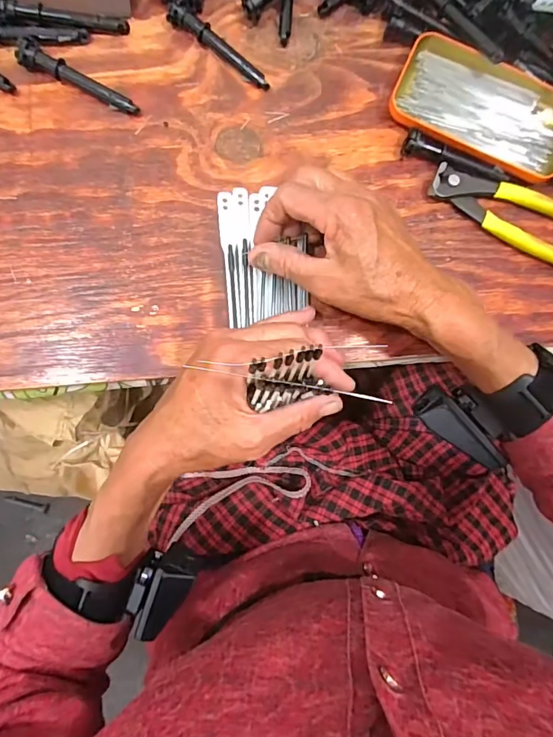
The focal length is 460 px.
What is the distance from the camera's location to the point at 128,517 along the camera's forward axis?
29.8 centimetres

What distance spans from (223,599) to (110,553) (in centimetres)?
17.2

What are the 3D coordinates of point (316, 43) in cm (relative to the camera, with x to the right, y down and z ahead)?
(3.3, -27.0, 36.7)

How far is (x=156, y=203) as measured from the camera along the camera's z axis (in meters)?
0.348

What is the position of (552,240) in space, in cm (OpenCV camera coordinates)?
(22.7, -10.6, 37.6)

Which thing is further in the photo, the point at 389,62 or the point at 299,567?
the point at 299,567

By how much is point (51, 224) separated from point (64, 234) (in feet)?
0.040

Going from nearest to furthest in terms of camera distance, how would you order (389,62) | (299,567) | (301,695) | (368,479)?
(301,695), (389,62), (299,567), (368,479)

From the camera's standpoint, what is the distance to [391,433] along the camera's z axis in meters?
0.557

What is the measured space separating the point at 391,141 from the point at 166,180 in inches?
7.28

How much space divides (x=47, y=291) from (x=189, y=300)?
0.345ft

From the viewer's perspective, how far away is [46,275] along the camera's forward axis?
1.110 ft

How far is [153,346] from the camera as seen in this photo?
34.2 cm

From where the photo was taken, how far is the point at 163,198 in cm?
34.9

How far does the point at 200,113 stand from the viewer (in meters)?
0.356

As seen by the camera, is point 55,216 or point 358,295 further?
point 55,216

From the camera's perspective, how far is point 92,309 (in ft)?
1.116

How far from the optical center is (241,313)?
342 millimetres

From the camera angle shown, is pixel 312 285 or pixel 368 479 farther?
pixel 368 479

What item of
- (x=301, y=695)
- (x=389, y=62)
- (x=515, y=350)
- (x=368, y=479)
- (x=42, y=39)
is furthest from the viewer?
(x=368, y=479)

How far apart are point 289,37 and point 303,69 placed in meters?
0.029

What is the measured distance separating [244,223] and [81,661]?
1.073ft

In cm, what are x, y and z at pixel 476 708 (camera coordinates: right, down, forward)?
(8.7, 14.7, 20.7)
